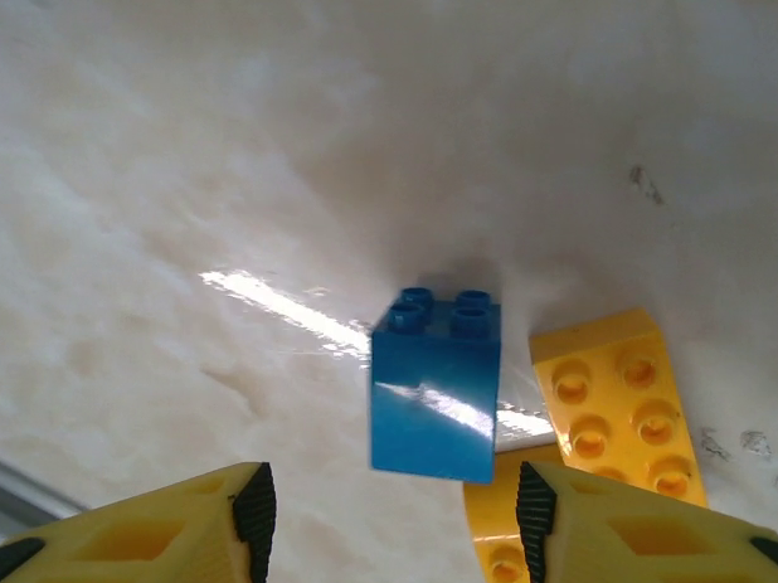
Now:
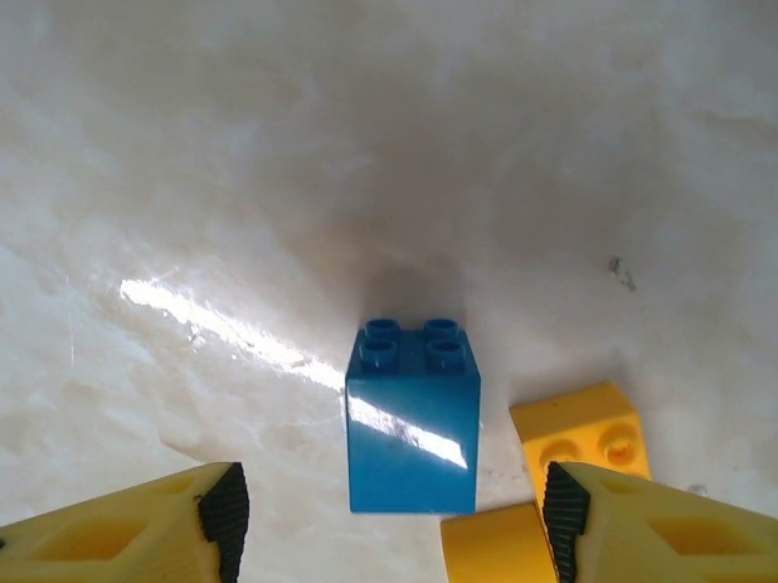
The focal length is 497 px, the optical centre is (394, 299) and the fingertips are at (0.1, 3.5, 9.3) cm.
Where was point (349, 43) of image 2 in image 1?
out of view
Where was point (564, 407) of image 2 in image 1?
[586, 333]
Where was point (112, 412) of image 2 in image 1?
[159, 340]
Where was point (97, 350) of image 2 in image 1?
[144, 283]
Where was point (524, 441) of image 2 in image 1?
[537, 363]
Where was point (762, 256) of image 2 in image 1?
out of view
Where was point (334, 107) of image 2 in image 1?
[337, 32]
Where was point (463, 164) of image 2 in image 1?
[466, 78]
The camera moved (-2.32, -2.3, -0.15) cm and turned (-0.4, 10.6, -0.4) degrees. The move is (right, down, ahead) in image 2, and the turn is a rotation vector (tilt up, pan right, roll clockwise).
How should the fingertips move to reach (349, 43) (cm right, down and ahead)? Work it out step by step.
Same point in image 1: out of view, so can't triangulate
Estimated depth ≈ 12.3 cm
Right of the camera = (x - centre x) · depth / focal length = (349 - 394) · 12.3 / 497 = -1.1 cm
Down from the camera = (y - centre y) · depth / focal length = (43 - 299) · 12.3 / 497 = -6.3 cm
Offset = (right, down, depth) - fingertips = (-1.1, -6.3, 12.3) - (0.1, 3.5, 9.3) = (-1.2, -9.8, 3.0) cm
Between the fingers? no
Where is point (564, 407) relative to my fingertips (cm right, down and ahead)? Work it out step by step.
Same point in image 1: (586, 333)
Lens distortion: small
Corrected for the turn = (586, 333) rotated by (0.4, -10.6, 0.4) degrees = (486, 329)
Disparity in x = 486 - 564 = -78 px
Pixels from centre = 486 - 394 = 92 px
Depth = (focal length · move right - pixels from centre · move ahead) / disparity = (497 · (-2.32) - 92 · (-0.15)) / (-78) = (-1153.04 - (-13.8)) / (-78) = -1139.24 / (-78) = 14.6 cm
Right of the camera = (x - centre x) · depth / focal length = (564 - 394) · 14.6 / 497 = 5.0 cm
Down from the camera = (y - centre y) · depth / focal length = (407 - 299) · 14.6 / 497 = 3.2 cm
Offset = (right, down, depth) - fingertips = (5.0, 3.2, 14.6) - (0.1, 3.5, 9.3) = (4.9, -0.3, 5.3) cm
Between the fingers? no
